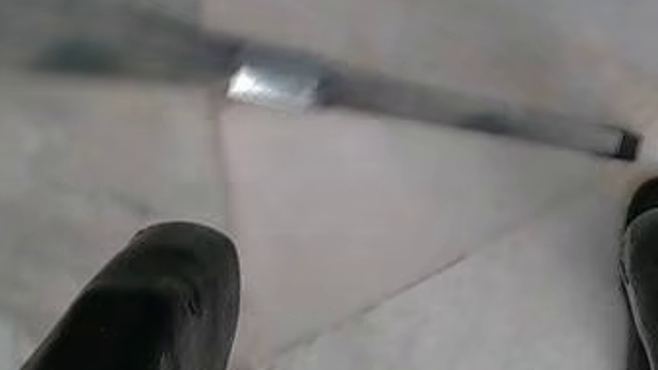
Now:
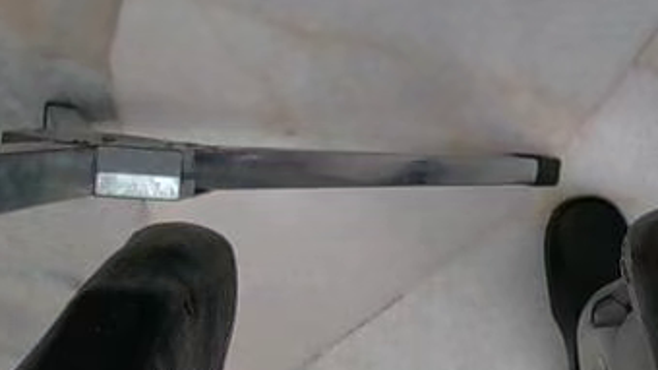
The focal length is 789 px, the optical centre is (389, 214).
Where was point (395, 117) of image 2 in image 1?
[480, 77]
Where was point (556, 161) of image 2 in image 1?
[636, 138]
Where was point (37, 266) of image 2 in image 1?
[106, 188]
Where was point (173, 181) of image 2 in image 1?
[307, 87]
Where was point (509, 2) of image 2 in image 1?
out of view
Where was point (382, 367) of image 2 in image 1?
[437, 324]
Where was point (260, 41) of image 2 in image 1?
out of view
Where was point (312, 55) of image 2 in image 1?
[404, 6]
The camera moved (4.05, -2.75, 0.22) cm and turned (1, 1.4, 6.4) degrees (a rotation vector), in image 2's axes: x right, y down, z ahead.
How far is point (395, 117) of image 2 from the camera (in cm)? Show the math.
Same point in image 1: (480, 77)
Lens distortion: small
Without the rotation = (480, 77) rotated by (-1, -1.4, -6.4) degrees = (445, 83)
Disparity in x = 445 − 395 = 50 px
Pixels from centre = 445 − 389 = 56 px
Depth = (focal length × move right − pixels from centre × move ahead) ÷ disparity = (789 × 4.05 − 56 × 0.22) ÷ 50 = (3195.45 − 12.32) ÷ 50 = 3183.13 ÷ 50 = 63.7 cm
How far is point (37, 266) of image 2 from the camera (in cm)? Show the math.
Same point in image 1: (106, 188)
Lens distortion: small
Without the rotation = (106, 188) rotated by (-1, -1.4, -6.4) degrees = (84, 235)
Disparity in x = 84 − 37 = 47 px
Pixels from centre = 84 − 389 = -305 px
Depth = (focal length × move right − pixels from centre × move ahead) ÷ disparity = (789 × 4.05 − (-305) × 0.22) ÷ 47 = (3195.45 − (-67.1)) ÷ 47 = 3262.55 ÷ 47 = 69.4 cm
